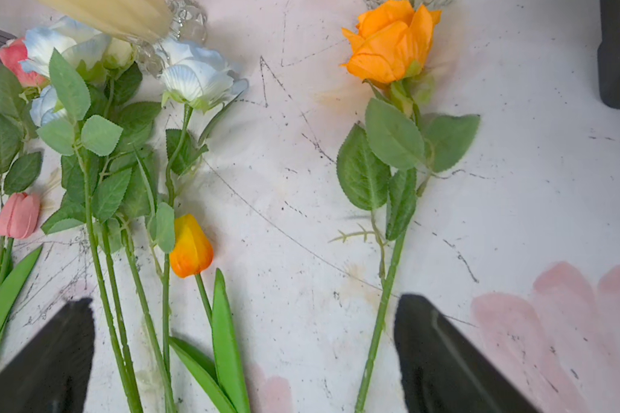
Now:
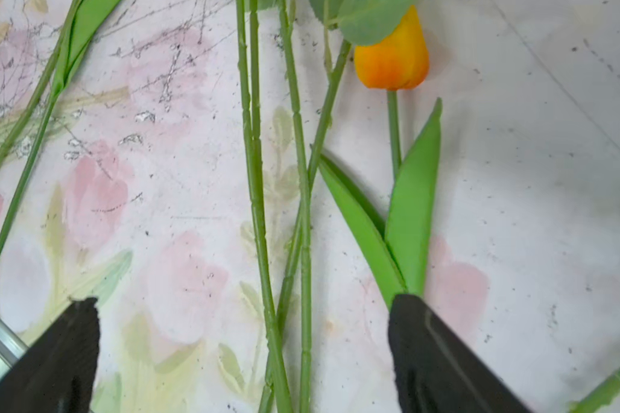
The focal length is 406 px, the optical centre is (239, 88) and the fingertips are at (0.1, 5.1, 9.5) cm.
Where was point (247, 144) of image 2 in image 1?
[118, 354]
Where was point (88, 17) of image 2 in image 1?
[3, 301]
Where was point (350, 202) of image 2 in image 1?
[195, 367]
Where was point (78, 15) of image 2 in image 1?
out of view
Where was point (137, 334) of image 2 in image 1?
out of view
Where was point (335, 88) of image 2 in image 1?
[167, 287]
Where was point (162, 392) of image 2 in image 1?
out of view
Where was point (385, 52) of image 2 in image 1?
[179, 252]
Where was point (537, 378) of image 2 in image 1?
out of view
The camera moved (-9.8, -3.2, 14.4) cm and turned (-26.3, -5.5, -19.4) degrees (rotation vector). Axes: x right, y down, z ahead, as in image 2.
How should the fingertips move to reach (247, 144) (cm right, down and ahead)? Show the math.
Same point in image 1: (118, 354)
Lens distortion: small
With the camera's turn undone = (118, 354) rotated by (26.3, 5.5, 19.4) degrees = (134, 99)
Shift in x = 134 - 247 = -113 px
Pixels from centre = 134 - 239 = -105 px
Depth = (focal length * move right - pixels from centre * move ahead) / shift = (406 * (-9.8) - (-105) * 14.4) / (-113) = (-3978.8 - (-1512)) / (-113) = -2466.8 / (-113) = 21.8 cm
Right of the camera ≈ 0.4 cm
Down from the camera ≈ 2.8 cm
From the fingertips = (right, down, depth) - fingertips = (0.4, 2.8, 21.8) - (0.1, 5.1, 9.5) = (0.3, -2.3, 12.3) cm
Would the fingertips close on that exact spot? no
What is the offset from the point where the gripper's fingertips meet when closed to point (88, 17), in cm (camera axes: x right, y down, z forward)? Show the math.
Same point in image 1: (3, 301)
Lens distortion: small
With the camera's turn undone = (3, 301) rotated by (26.3, 5.5, 19.4) degrees = (48, 26)
Shift in x = 48 - 88 = -40 px
Pixels from centre = 48 - 239 = -191 px
Depth = (focal length * move right - pixels from centre * move ahead) / shift = (406 * (-9.8) - (-191) * 14.4) / (-40) = (-3978.8 - (-2750.4)) / (-40) = -1228.4 / (-40) = 30.7 cm
Right of the camera ≈ -11.5 cm
Down from the camera ≈ -5.0 cm
From the fingertips = (right, down, depth) - fingertips = (-11.5, -5.0, 30.7) - (0.1, 5.1, 9.5) = (-11.6, -10.1, 21.2) cm
Would the fingertips close on that exact spot? no
